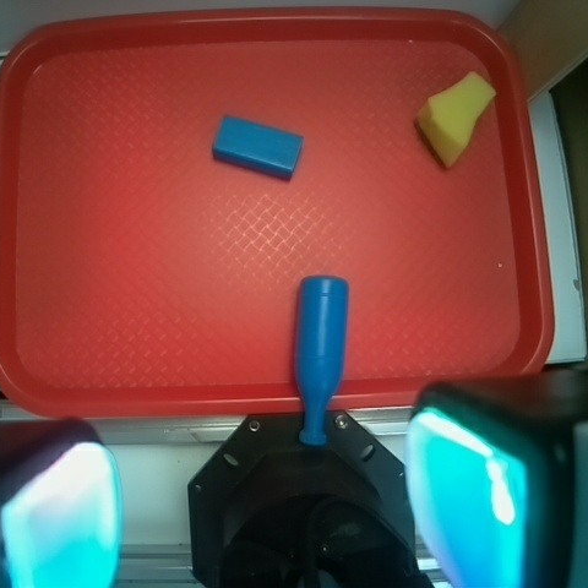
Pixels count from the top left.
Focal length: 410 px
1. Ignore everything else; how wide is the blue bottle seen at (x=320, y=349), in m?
0.032 m
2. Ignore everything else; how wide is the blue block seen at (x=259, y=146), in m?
0.033 m
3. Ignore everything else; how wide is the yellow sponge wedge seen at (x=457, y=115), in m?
0.041 m
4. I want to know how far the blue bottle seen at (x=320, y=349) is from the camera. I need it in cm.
26.5 cm
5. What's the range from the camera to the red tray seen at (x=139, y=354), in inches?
11.3 in
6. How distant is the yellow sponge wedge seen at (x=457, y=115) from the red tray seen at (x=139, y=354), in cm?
28.4 cm
